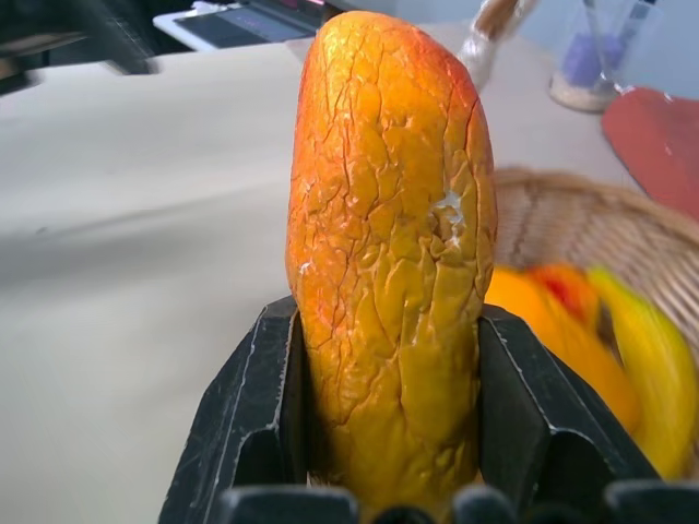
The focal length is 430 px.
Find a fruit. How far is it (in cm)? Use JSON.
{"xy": [387, 251], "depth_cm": 7.1}
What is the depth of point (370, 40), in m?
0.08
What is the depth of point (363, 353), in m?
0.07
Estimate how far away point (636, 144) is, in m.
0.44
